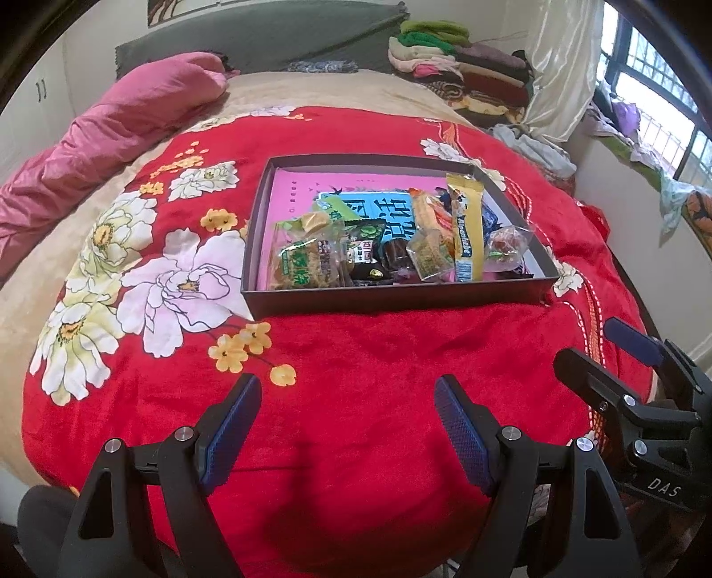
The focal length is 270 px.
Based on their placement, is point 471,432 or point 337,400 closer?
point 471,432

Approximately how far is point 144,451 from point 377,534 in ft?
0.487

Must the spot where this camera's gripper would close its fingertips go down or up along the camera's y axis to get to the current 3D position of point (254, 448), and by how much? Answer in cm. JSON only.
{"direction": "down", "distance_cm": 5.8}

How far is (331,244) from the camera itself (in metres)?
0.204

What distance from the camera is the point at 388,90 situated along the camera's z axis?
32.76 inches

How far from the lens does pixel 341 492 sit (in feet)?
0.474

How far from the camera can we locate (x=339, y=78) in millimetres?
997

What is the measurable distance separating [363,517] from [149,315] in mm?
226

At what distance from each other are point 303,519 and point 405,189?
14.20 inches

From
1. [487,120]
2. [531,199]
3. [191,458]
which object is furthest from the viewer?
[487,120]

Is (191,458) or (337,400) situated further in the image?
(337,400)

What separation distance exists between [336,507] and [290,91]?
42.86 inches

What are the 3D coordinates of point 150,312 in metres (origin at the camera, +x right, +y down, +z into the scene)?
(-0.172, 0.007, 0.190)

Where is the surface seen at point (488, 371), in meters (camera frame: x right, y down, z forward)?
(0.113, 0.054, 0.200)

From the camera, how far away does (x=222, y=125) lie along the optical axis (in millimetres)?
456

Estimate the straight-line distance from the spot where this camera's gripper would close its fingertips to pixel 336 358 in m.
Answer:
0.063

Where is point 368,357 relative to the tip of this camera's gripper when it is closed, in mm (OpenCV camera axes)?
(13, 4, 65)

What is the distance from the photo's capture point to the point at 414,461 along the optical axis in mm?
158

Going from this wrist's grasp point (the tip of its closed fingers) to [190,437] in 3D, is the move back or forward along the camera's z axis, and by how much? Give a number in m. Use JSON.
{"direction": "back", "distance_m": 0.064}

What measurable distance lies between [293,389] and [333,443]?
0.150 feet

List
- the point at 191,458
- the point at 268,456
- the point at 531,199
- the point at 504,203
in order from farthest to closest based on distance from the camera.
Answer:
1. the point at 531,199
2. the point at 504,203
3. the point at 268,456
4. the point at 191,458

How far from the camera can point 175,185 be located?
0.955ft

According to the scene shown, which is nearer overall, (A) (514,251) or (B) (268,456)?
(B) (268,456)

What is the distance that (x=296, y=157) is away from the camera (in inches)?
12.52

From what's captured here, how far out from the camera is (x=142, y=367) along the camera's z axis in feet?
0.554

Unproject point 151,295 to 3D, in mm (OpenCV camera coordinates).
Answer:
(-180, -8, 201)

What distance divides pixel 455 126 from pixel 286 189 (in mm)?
526
